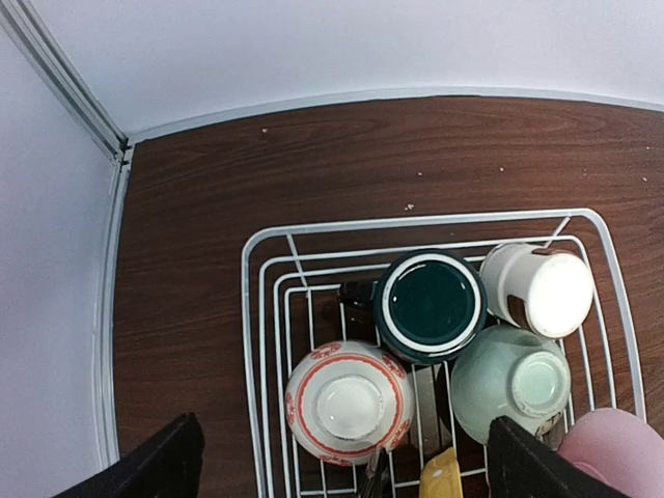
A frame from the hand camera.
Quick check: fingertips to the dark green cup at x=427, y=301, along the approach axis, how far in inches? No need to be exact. 6 in
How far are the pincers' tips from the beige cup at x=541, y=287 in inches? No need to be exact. 8 in
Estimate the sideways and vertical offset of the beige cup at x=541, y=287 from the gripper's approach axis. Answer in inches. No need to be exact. right by 6 in, down by 1 in
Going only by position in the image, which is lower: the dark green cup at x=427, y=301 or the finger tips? the finger tips
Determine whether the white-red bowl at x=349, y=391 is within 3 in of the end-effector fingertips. no
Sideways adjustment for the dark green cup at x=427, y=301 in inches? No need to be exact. right by 2 in
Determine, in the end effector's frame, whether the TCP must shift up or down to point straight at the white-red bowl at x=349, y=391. down
